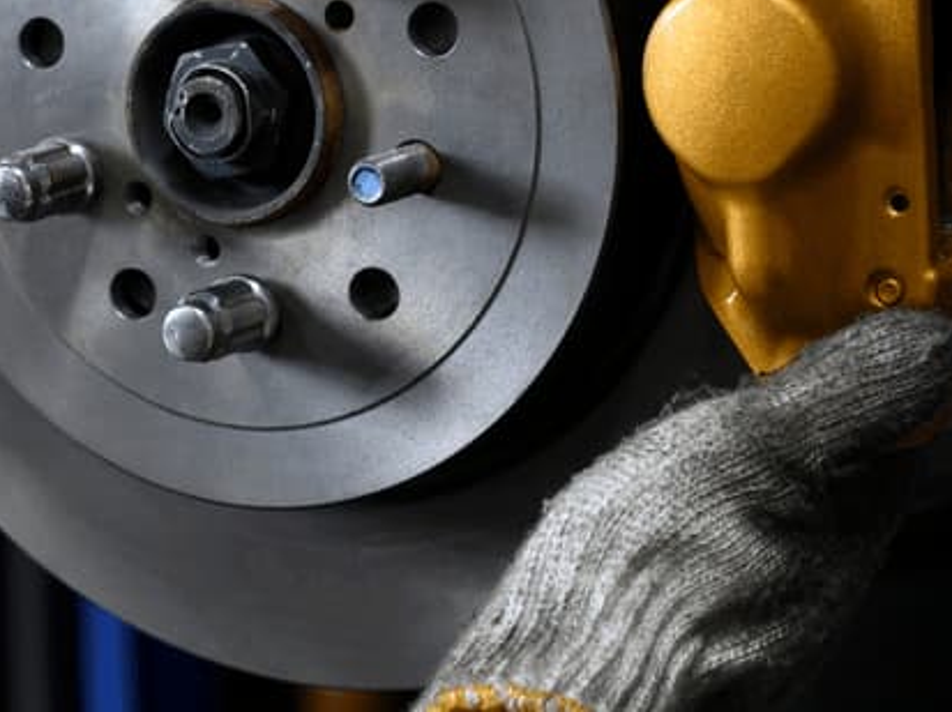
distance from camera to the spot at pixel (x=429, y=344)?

95.1 cm.

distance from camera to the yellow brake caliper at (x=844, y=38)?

90.0 cm.

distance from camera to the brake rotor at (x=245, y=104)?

94.1 cm.

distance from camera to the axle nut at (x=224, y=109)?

94.2 cm.

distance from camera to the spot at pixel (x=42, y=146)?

98.8 cm.

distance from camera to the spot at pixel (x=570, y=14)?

92.6 cm.

